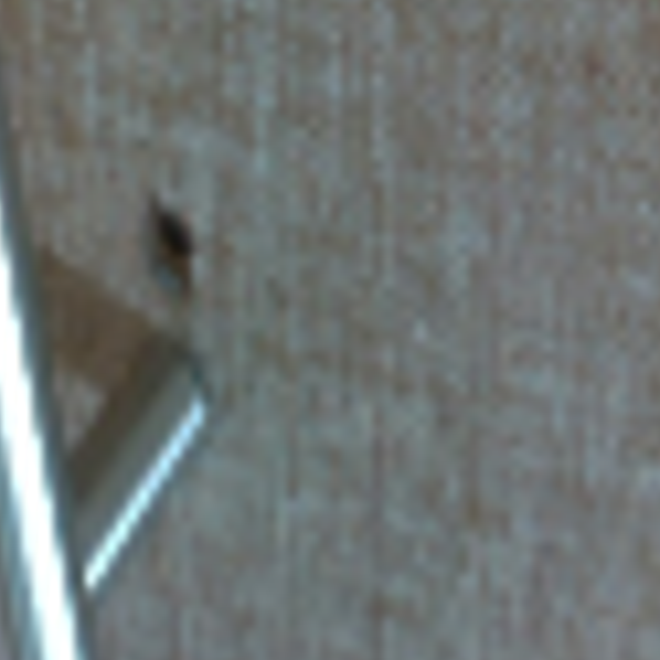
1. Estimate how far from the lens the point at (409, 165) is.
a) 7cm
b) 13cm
b)
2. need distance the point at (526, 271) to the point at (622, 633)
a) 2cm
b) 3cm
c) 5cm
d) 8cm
b)
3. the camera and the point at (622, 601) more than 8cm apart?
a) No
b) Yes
b)
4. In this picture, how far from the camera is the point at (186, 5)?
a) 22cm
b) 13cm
b)
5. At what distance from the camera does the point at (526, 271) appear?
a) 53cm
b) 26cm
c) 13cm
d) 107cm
c)
